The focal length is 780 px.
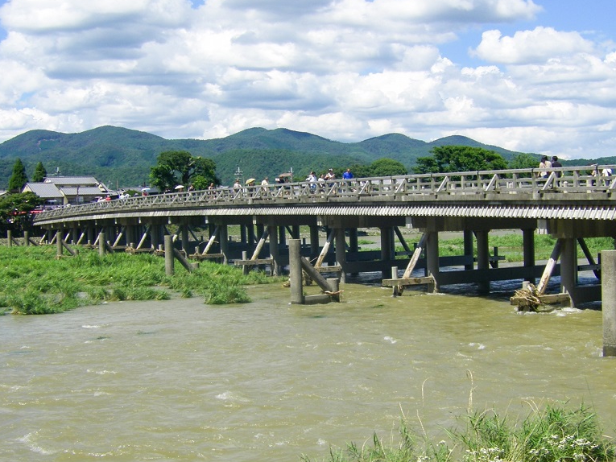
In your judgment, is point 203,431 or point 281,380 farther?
point 281,380

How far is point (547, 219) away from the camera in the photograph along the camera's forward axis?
22.7 meters

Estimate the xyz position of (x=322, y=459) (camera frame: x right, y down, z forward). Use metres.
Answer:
(0.19, 3.05, 10.40)

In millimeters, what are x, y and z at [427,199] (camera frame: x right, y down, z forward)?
(4347, -1156, 28481)

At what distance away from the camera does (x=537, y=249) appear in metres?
51.1

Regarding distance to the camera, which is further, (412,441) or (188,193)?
(188,193)

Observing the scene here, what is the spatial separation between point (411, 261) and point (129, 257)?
22.5 metres

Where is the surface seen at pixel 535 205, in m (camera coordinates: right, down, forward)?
(6.75, -0.75, 23.11)

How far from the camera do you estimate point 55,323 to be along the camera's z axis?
25.9 metres

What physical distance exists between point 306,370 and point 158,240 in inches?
1743

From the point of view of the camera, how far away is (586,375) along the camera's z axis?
14641 millimetres

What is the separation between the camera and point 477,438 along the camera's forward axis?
938cm

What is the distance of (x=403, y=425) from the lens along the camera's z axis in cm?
956

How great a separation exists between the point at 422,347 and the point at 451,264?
55.9 feet

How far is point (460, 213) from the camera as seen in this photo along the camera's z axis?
26.4 metres

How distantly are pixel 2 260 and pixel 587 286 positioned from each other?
1551 inches

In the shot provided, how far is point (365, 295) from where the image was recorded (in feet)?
100

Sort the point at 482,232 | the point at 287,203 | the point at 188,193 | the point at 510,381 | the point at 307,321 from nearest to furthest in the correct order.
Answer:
the point at 510,381, the point at 307,321, the point at 482,232, the point at 287,203, the point at 188,193

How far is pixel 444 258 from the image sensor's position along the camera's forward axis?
35.2m

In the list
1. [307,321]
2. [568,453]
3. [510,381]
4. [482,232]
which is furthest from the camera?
[482,232]

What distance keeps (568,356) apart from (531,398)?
388cm

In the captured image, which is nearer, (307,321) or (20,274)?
(307,321)

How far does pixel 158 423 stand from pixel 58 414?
2.08 meters
